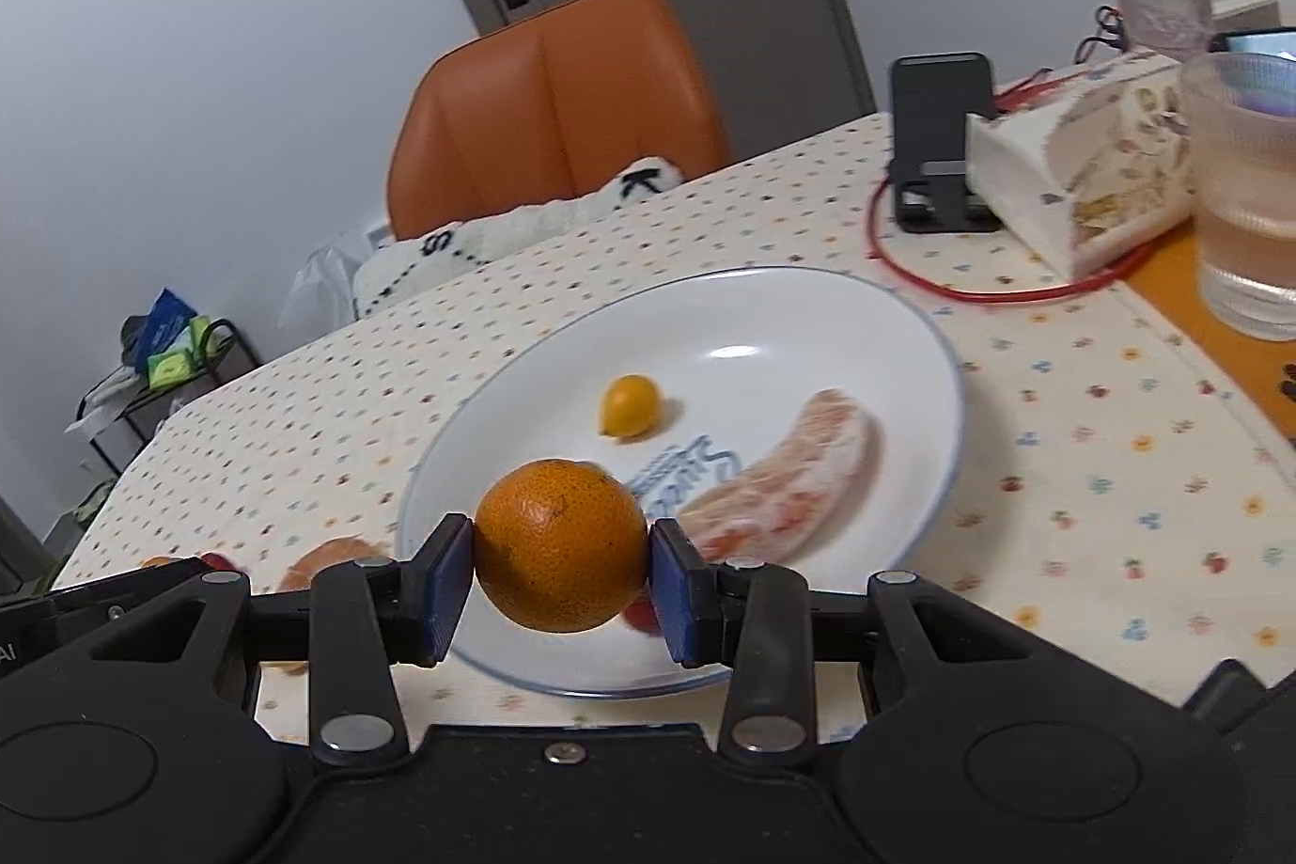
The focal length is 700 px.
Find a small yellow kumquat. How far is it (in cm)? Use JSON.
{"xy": [628, 406], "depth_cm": 28.8}
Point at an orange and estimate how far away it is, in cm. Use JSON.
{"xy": [559, 557], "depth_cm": 12.7}
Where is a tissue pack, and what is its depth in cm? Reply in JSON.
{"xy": [1079, 166], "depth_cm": 22.6}
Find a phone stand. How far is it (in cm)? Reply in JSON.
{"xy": [941, 138], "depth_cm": 33.8}
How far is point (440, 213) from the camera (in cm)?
89.4
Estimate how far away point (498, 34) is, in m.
0.862
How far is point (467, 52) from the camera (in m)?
0.872
